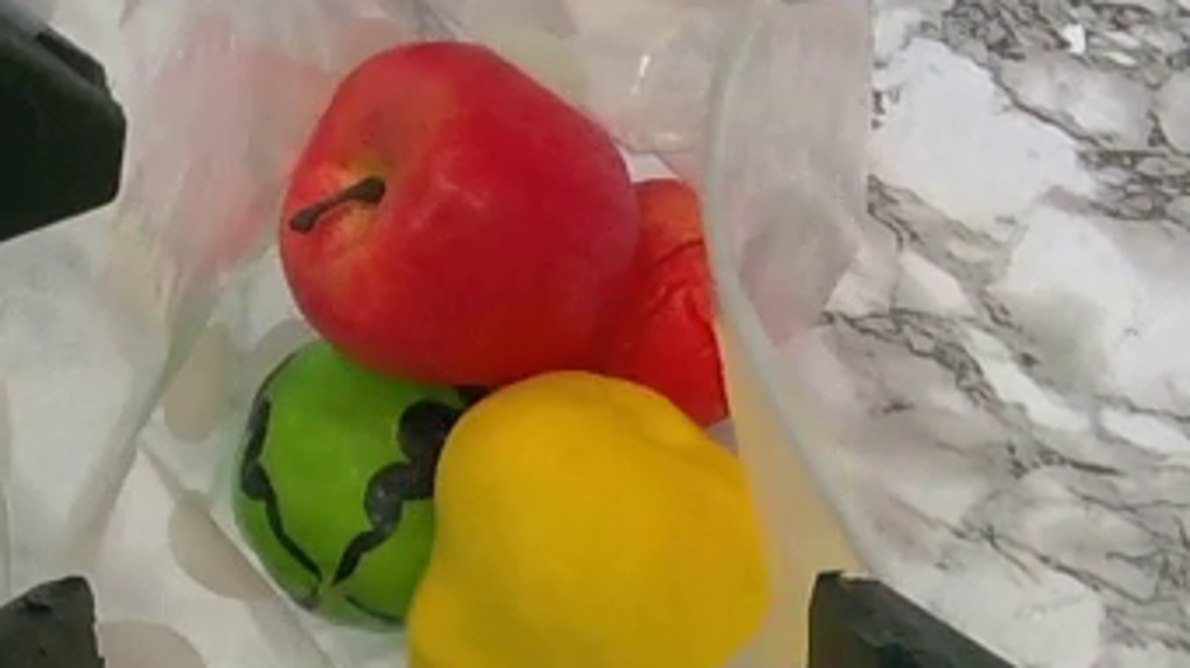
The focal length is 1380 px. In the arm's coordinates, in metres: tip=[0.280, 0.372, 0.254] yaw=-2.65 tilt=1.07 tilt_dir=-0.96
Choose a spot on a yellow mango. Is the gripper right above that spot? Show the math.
Yellow mango: pixel (596, 557)
Going straight down, the gripper lands at: (623, 650)
Error right in the image ≈ -0.004 m
Error up in the image ≈ 0.018 m
Image right, in the arm's axes = (cos(yaw), sin(yaw)) = (cos(-2.65), sin(-2.65)) = (-0.882, -0.472)
Image up, in the arm's axes = (-sin(yaw), cos(yaw)) = (0.472, -0.882)
Move = error right * image right + error up * image up = -0.004 * (-0.882, -0.472) + 0.018 * (0.472, -0.882) = (0.012, -0.014) m
Target = tip + move = (0.280, 0.372) + (0.012, -0.014) = (0.292, 0.358) m
Distance to move = sqrt(0.012^2 + (-0.014)^2) = 0.018 m
Lined up (within 0.02 m)? 0.018 < 0.02, so yes
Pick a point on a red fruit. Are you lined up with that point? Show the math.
Red fruit: pixel (456, 208)
Going straight down, the gripper lands at: (623, 650)
Error right in the image ≈ -0.027 m
Error up in the image ≈ 0.087 m
Image right, in the arm's axes = (cos(yaw), sin(yaw)) = (cos(-2.65), sin(-2.65)) = (-0.882, -0.472)
Image up, in the arm's axes = (-sin(yaw), cos(yaw)) = (0.472, -0.882)
Move = error right * image right + error up * image up = -0.027 * (-0.882, -0.472) + 0.087 * (0.472, -0.882) = (0.065, -0.064) m
Target = tip + move = (0.280, 0.372) + (0.065, -0.064) = (0.345, 0.308) m
Distance to move = sqrt(0.065^2 + (-0.064)^2) = 0.091 m
Lined up (within 0.02 m)? 0.091 >= 0.02, so no
